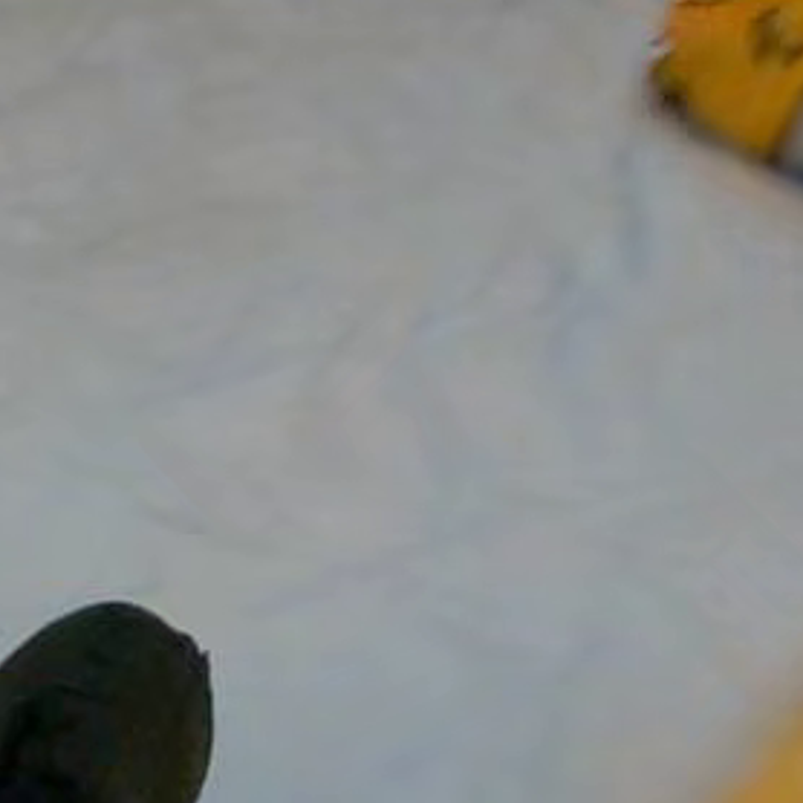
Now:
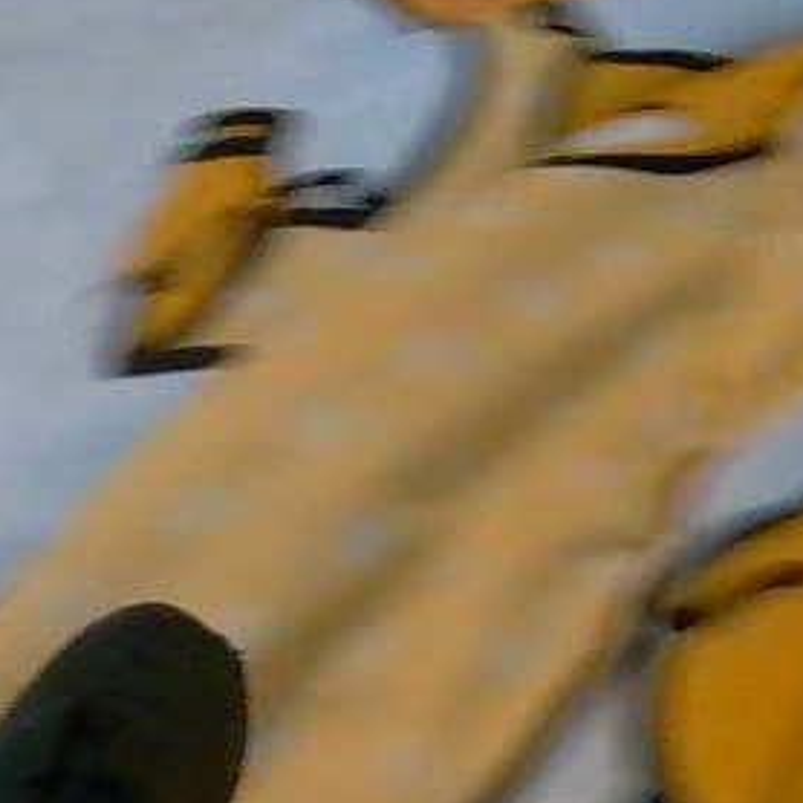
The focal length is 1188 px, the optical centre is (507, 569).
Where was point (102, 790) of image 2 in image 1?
on the gripper
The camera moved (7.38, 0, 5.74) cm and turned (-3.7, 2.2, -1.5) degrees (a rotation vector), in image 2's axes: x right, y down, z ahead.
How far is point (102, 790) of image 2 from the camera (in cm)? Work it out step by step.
Same point in image 1: it moves with the camera, so can't triangulate
Estimated depth ≈ 7.3 cm
